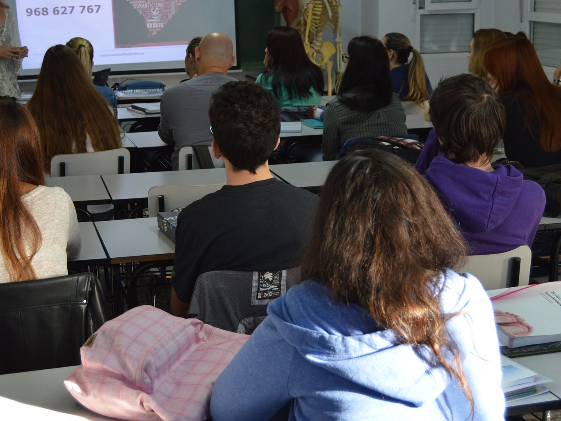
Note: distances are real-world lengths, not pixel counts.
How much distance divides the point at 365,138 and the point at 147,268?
4.46 ft

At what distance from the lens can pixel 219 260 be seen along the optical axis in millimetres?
2087

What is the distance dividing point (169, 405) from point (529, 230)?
150 centimetres

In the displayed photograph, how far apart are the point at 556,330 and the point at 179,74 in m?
6.04

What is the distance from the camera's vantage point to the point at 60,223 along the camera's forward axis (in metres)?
2.26

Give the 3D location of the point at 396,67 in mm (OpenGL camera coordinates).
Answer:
(798, 991, -5407)

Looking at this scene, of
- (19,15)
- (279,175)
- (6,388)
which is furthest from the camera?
(19,15)

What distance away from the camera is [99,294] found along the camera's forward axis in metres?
1.99

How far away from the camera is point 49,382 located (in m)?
1.70

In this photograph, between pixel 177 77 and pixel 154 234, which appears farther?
pixel 177 77

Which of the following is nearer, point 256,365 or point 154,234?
point 256,365

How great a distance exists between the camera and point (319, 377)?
1.24 metres

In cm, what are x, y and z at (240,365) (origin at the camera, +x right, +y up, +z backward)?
(-7, -27, -136)

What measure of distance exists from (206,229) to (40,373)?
58 centimetres

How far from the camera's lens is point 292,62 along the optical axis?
17.2 feet

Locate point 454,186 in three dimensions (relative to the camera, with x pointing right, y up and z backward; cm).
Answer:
(53, 7, -242)

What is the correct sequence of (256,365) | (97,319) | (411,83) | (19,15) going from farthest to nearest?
1. (19,15)
2. (411,83)
3. (97,319)
4. (256,365)

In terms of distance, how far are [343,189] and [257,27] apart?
21.6 ft

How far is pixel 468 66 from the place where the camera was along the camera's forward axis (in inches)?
212

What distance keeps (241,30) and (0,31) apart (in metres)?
2.82

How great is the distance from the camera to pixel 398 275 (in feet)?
4.03

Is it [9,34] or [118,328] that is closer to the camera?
[118,328]

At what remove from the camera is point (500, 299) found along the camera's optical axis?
2064mm
